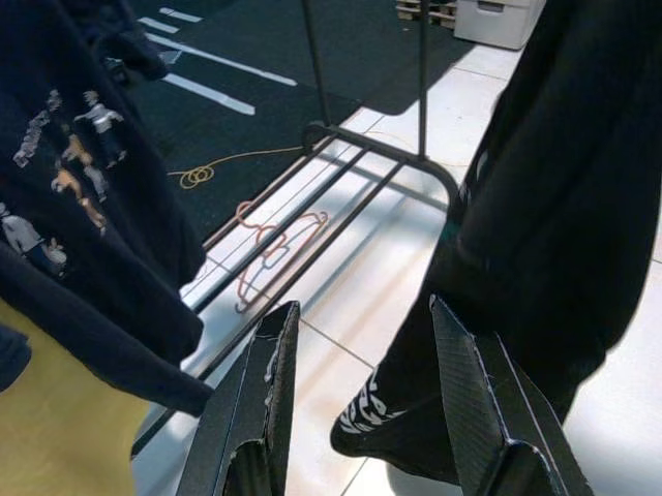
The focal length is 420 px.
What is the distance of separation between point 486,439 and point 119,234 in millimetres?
457

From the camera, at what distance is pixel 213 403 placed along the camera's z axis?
0.246 feet

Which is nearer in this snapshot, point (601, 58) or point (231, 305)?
point (601, 58)

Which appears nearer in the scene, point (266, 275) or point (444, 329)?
point (444, 329)

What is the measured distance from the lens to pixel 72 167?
1.307 feet

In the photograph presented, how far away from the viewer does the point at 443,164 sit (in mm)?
1104

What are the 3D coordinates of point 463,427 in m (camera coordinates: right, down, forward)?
(0.025, 0.036, 0.083)

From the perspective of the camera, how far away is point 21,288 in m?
0.301

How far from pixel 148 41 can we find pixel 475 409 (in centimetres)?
53.5

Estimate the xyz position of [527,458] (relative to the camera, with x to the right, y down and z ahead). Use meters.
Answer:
(0.030, 0.033, 0.066)

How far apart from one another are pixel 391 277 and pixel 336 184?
0.330 metres

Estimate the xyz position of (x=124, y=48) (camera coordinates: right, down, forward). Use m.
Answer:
(-0.229, -0.216, 0.452)

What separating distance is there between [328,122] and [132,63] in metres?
0.630

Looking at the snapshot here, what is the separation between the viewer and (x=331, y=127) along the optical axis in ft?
3.455

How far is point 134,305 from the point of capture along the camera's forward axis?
44.1cm

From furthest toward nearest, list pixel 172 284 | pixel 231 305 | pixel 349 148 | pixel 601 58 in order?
pixel 349 148 → pixel 231 305 → pixel 172 284 → pixel 601 58

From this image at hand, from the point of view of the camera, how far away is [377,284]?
2.892 feet

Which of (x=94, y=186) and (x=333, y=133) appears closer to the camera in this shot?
(x=94, y=186)

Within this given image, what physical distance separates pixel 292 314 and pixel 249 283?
33.45 inches

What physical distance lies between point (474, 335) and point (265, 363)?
0.042m

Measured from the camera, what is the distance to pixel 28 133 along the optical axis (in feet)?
1.138

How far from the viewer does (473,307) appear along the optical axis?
0.316 ft

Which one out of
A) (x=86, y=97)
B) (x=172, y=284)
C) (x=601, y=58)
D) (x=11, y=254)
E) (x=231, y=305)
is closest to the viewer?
(x=601, y=58)
